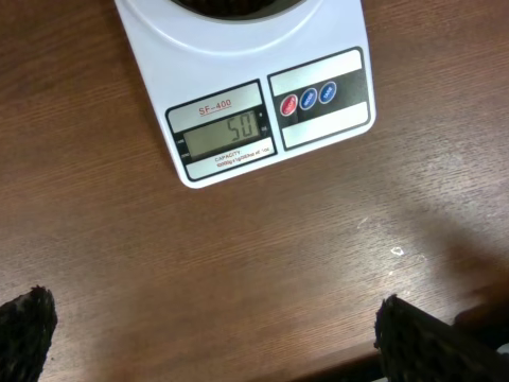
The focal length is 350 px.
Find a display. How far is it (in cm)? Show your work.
Pixel: (232, 131)
Opposite edges: (187, 147), (256, 122)
Apparent span = sqrt((256 - 187)**2 + (147 - 122)**2) = 73 px
Real span ~ 5.2 cm
Depth = focal length * real span / apparent span = 350 * 5.2 / 73 = 24.9 cm
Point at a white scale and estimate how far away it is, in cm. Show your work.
Pixel: (258, 81)
Opposite edges: (150, 96), (363, 25)
Apparent span = sqrt((363 - 150)**2 + (96 - 25)**2) = 225 px
Real span ~ 15.1 cm
Depth = focal length * real span / apparent span = 350 * 15.1 / 225 = 23.5 cm
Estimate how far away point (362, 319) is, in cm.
31.9
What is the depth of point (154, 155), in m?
0.26
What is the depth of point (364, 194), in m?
0.29
